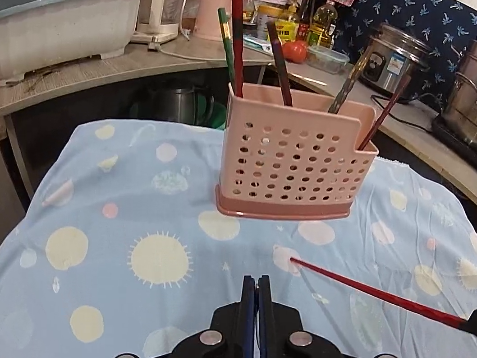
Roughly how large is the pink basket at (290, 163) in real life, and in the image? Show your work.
Real span: about 16.0 cm
Edges: (289, 219), (308, 92)
Span in the image = sqrt((308 - 289)^2 + (219 - 92)^2) = 128 px
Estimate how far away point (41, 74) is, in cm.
42.6
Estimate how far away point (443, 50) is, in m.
0.829
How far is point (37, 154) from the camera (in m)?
0.633
